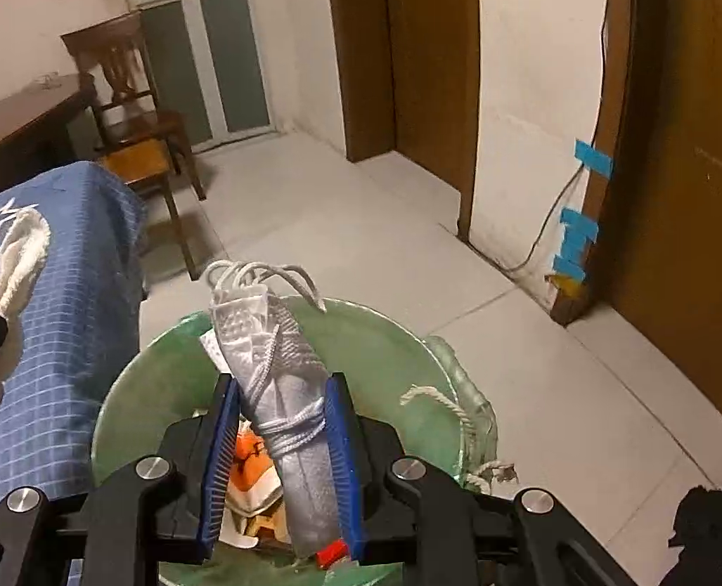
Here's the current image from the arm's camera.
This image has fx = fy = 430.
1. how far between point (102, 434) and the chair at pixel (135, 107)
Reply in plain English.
It's about 88.0in.
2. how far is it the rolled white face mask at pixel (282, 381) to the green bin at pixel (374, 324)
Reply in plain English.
It comes to 7.9in.
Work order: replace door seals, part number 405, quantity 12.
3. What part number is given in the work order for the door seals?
Part number 405
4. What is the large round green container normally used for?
Holding rubbish
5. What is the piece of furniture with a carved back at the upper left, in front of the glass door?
It is a brown wooden chair.
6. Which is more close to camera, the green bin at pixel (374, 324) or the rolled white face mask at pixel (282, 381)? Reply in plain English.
The rolled white face mask is closest.
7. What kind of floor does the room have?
Pale, glossy tiles
